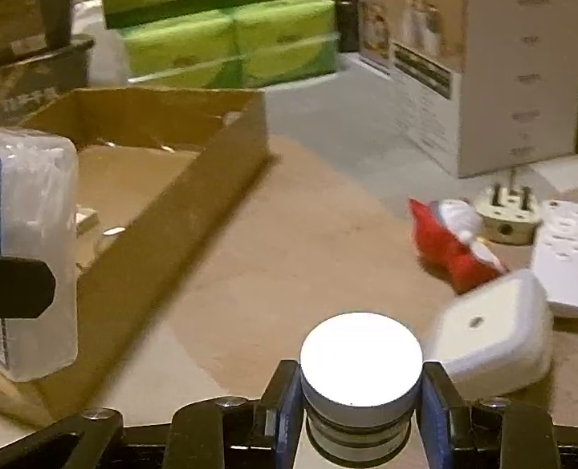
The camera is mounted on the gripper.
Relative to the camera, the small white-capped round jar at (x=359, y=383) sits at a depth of 12.9 centimetres.
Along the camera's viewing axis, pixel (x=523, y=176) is 48.5 centimetres out.
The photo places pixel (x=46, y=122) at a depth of 54.4 centimetres.
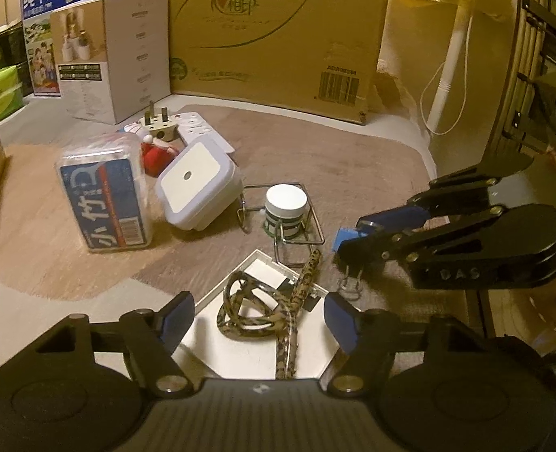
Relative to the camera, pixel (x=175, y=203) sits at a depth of 21.2 centimetres.
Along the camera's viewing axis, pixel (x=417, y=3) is 56.9 centimetres out.
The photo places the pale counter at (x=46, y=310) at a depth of 15.5 centimetres.
